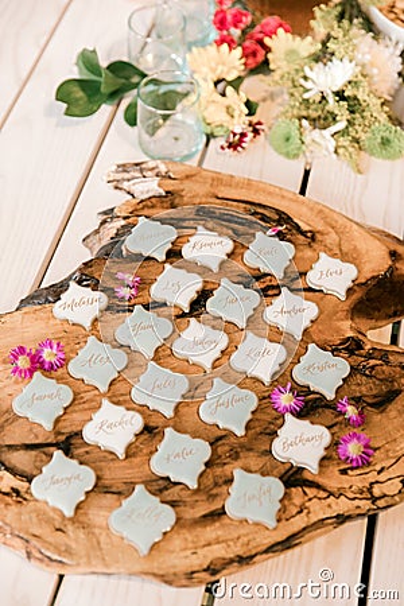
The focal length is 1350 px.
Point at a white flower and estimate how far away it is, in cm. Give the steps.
Pixel: (327, 78)
Edges: (303, 94), (354, 63)
Apparent size = √((354 − 303)² + (94 − 63)²) = 60 px
Physical size ≈ 6.4 cm
Distance = focal length × physical size / apparent size = 1350 × 6.4 / 60 = 144.0 cm
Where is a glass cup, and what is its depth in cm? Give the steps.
Pixel: (169, 116)
Edges: (166, 72), (173, 159)
Apparent size = √((173 − 166)² + (159 − 72)²) = 87 px
Physical size ≈ 9.6 cm
Distance = focal length × physical size / apparent size = 1350 × 9.6 / 87 = 149.0 cm
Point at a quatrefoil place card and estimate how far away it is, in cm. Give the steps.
Pixel: (142, 520)
Edges: (113, 531), (170, 507)
Apparent size = √((170 − 113)² + (531 − 507)²) = 62 px
Physical size ≈ 5.1 cm
Distance = focal length × physical size / apparent size = 1350 × 5.1 / 62 = 111.0 cm
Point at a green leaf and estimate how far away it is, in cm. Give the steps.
Pixel: (81, 96)
Edges: (55, 94), (105, 98)
Apparent size = √((105 − 55)² + (98 − 94)²) = 50 px
Physical size ≈ 5.6 cm
Distance = focal length × physical size / apparent size = 1350 × 5.6 / 50 = 151.2 cm
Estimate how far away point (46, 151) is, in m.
1.48
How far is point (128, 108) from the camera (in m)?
1.51
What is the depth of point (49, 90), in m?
1.56
